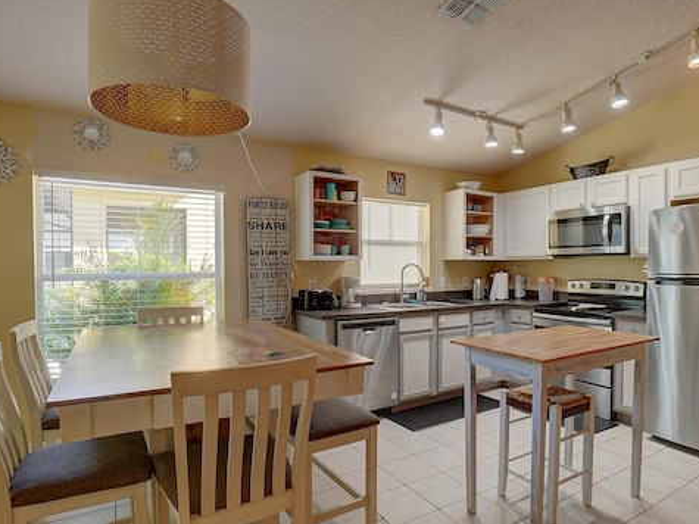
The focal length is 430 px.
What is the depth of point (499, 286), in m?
4.738
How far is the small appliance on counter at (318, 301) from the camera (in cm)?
374.9
